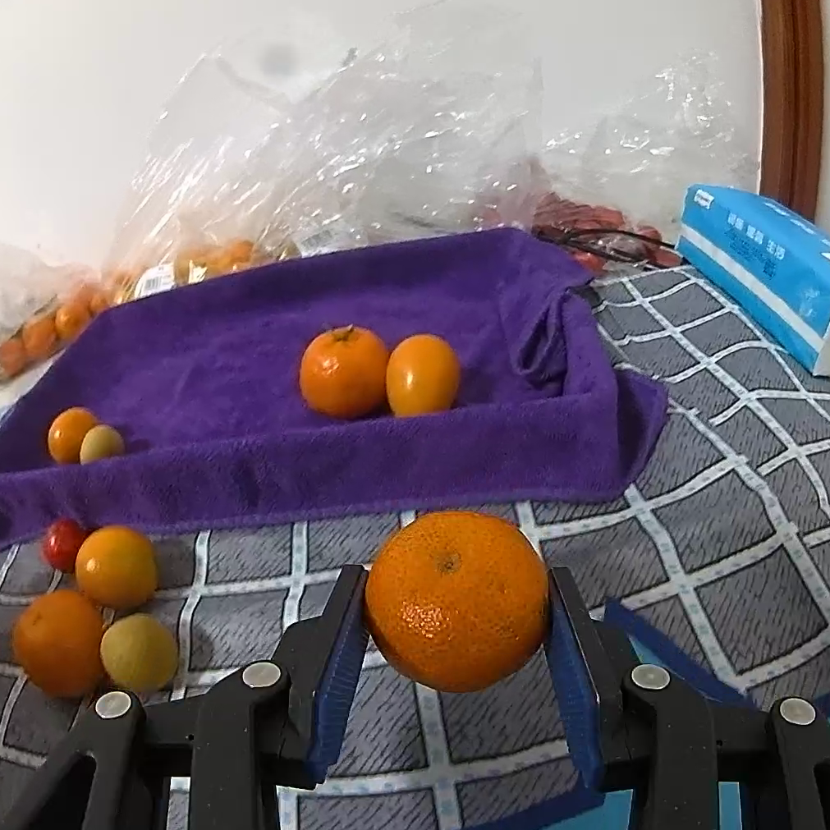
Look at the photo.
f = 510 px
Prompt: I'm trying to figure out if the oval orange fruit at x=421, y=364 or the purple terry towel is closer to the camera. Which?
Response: the oval orange fruit

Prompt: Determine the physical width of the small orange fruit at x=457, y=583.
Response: 3.9 centimeters

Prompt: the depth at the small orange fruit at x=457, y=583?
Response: 10.0 centimeters

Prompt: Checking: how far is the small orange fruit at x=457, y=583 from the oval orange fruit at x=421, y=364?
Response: 12.5 centimeters

